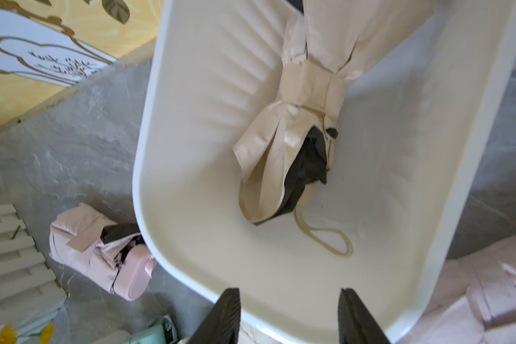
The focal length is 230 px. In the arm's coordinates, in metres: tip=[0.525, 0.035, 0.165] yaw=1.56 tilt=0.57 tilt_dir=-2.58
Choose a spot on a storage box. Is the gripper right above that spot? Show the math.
Storage box: at (140, 189)
Going straight down, the gripper lands at: (334, 223)
Error right in the picture: about -0.100 m
Error up in the picture: about 0.039 m
Picture right, in the arm's axes = (cos(yaw), sin(yaw)) = (cos(1.56), sin(1.56)) = (0.011, 1.000)
Picture up, in the arm's axes = (-sin(yaw), cos(yaw)) = (-1.000, 0.011)
Move = error right * picture right + error up * picture up = -0.100 * (0.011, 1.000) + 0.039 * (-1.000, 0.011) = (-0.040, -0.100) m
Goal = tip + move = (0.525, 0.035) + (-0.040, -0.100) = (0.485, -0.065) m
Length of the move = sqrt((-0.040)^2 + (-0.100)^2) = 0.108 m
Lined up (within 0.02 m)? 0.108 >= 0.02, so no
